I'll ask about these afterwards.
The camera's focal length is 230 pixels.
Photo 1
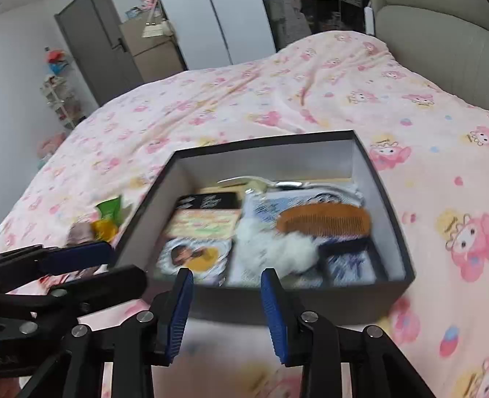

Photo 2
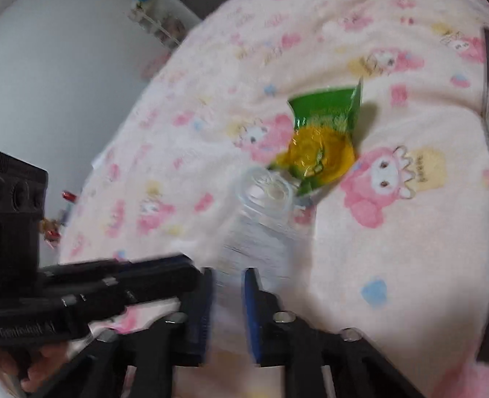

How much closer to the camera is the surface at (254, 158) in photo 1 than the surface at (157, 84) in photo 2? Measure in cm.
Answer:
40.8 centimeters.
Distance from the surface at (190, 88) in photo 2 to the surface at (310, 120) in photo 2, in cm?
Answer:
39.6 centimeters.
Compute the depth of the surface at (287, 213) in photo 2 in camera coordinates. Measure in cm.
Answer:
19.9 centimeters.
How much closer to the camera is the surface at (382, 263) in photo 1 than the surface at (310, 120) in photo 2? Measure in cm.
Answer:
4.2 centimeters.
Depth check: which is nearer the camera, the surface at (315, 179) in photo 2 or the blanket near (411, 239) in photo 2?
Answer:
The blanket near (411, 239) in photo 2.
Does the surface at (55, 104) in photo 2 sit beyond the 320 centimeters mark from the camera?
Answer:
No.
